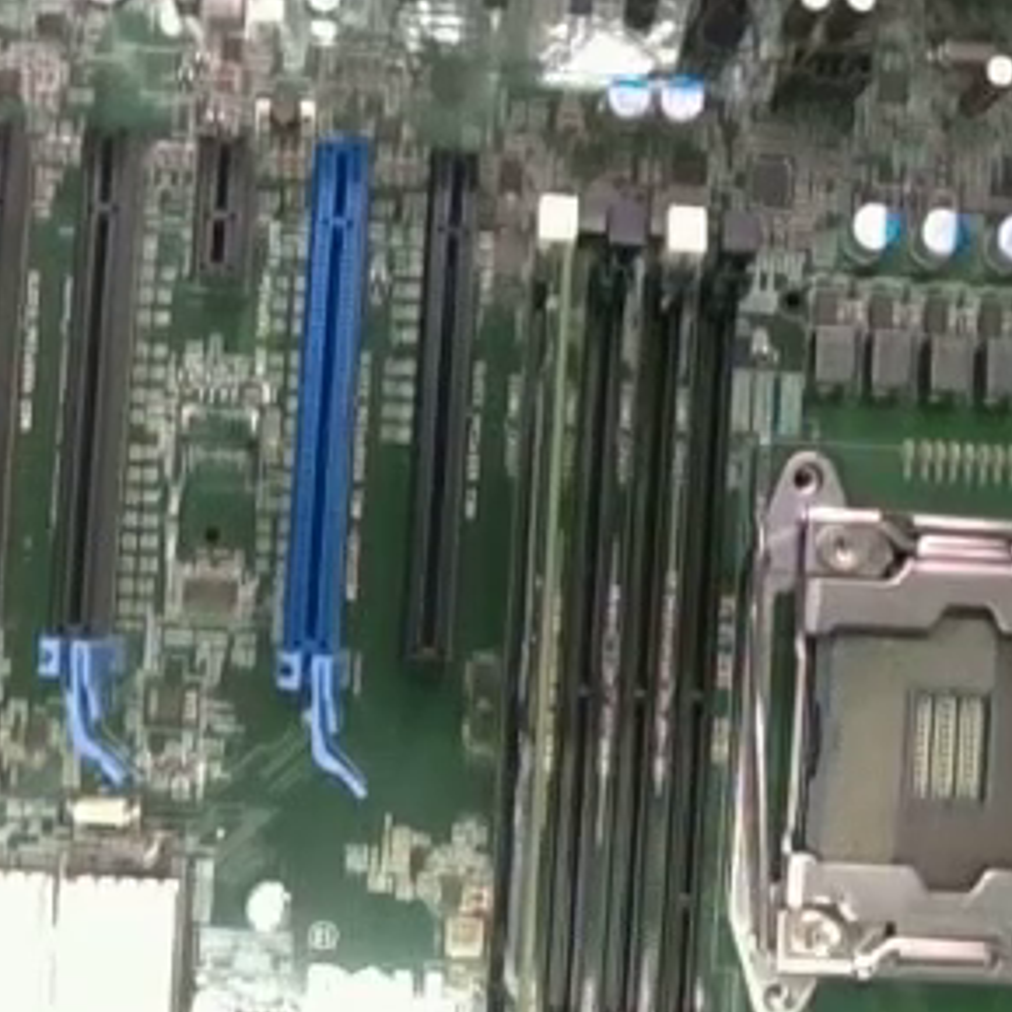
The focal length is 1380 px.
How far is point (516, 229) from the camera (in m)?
0.251
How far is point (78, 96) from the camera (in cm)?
25.0
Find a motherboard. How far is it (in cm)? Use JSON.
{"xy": [639, 488], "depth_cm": 25.0}
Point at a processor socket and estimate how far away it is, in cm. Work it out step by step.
Pixel: (943, 681)
Edge pixels: (950, 977), (966, 519)
Size in the image = sqrt((966 - 950)^2 + (977 - 519)^2) = 458 px
Real size: about 8.3 cm
Depth = focal length * real size / size in the image = 1380 * 8.3 / 458 = 25.0 cm
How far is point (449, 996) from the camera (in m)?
0.248
